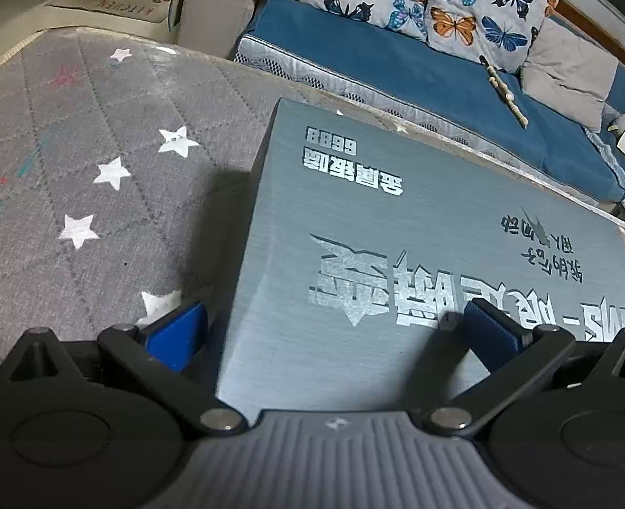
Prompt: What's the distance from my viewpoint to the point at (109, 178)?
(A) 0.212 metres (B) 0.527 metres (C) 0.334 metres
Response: A

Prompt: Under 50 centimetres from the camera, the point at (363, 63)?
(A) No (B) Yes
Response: A

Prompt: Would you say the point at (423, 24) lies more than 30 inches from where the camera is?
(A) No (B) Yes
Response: B

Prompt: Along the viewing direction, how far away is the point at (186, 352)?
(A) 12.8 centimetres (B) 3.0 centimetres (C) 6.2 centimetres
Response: A

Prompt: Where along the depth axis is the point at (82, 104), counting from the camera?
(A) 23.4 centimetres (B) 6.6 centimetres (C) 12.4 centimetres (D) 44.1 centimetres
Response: A

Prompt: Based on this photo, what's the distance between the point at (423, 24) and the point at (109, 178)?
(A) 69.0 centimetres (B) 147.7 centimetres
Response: B

